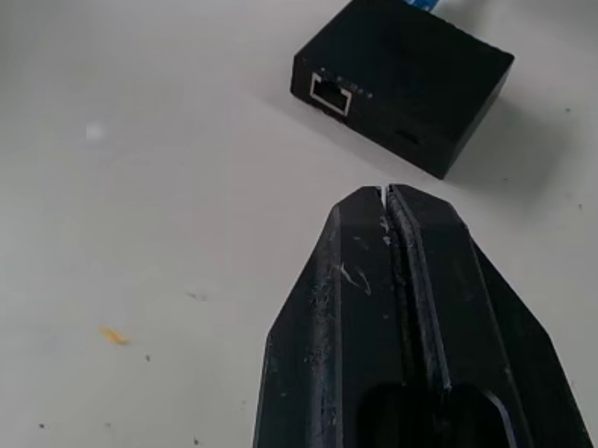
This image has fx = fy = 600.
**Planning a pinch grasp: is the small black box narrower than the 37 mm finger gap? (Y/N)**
N.

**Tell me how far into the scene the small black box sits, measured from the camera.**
181 mm.

